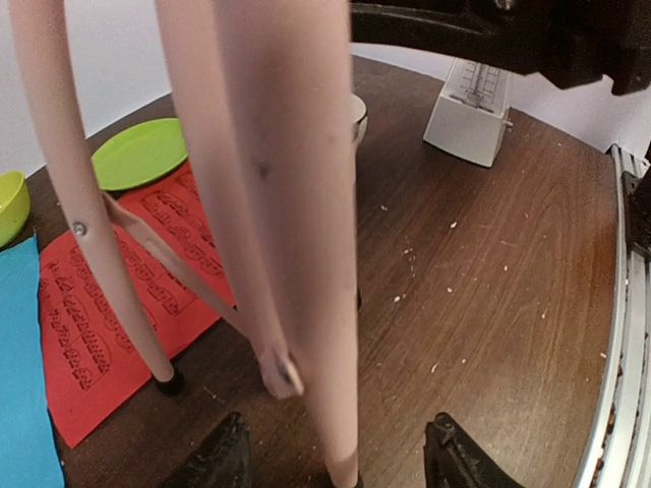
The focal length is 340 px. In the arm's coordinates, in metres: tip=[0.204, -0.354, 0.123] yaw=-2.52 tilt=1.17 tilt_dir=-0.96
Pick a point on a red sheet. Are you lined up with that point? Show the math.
Red sheet: at (96, 370)
Spot straight below the gripper: (331, 471)
Error right in the picture ≈ -0.177 m
Error up in the picture ≈ 0.047 m
Picture right, in the arm's axes = (cos(yaw), sin(yaw)) = (cos(-2.52), sin(-2.52)) = (-0.813, -0.582)
Picture up, in the arm's axes = (-sin(yaw), cos(yaw)) = (0.582, -0.813)
Move = error right · picture right + error up · picture up = -0.177 · (-0.813, -0.582) + 0.047 · (0.582, -0.813) = (0.171, 0.065) m
New position = tip + move = (0.204, -0.354) + (0.171, 0.065) = (0.375, -0.289) m
Distance to move = √(0.171² + 0.065²) = 0.183 m
Lined up (within 0.02 m)? 0.183 ≥ 0.02, so no
